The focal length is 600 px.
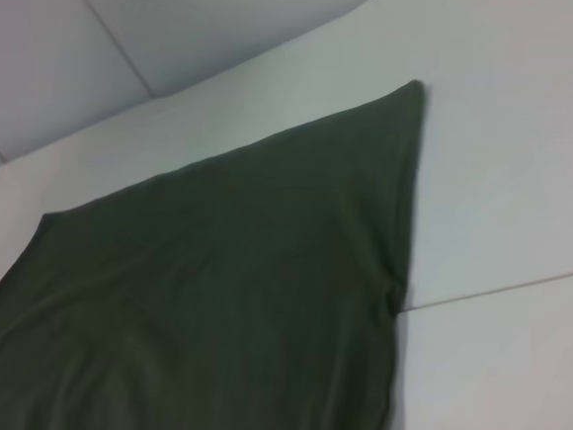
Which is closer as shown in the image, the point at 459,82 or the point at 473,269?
the point at 473,269

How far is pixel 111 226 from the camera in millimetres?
679

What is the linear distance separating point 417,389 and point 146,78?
73.3cm

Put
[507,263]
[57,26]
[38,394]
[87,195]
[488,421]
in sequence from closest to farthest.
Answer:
[488,421] < [507,263] < [38,394] < [87,195] < [57,26]

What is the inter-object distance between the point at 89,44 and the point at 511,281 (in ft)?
2.49

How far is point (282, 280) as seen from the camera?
17.86 inches

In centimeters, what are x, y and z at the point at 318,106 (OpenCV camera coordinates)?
(3.5, -11.8, 65.1)

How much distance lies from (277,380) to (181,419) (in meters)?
0.07

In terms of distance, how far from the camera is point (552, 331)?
31.3 cm

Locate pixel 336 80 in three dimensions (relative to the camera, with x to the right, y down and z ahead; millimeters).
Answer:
(56, -152, 680)

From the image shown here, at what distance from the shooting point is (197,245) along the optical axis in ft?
1.82

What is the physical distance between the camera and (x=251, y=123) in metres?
0.71

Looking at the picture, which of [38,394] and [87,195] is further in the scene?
[87,195]

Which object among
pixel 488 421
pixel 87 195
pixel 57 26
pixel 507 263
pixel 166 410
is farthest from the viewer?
pixel 57 26

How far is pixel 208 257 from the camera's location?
1.736 feet

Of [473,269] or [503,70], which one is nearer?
[473,269]

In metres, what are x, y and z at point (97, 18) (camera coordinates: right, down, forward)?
(-0.272, -0.283, 0.868)

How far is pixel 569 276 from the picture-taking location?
0.33 m

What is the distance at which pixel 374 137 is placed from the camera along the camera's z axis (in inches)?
21.33

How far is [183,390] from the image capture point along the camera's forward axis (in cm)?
41.5

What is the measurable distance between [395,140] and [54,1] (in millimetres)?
597

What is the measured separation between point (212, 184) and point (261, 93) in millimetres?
181

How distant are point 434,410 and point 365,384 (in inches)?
1.78
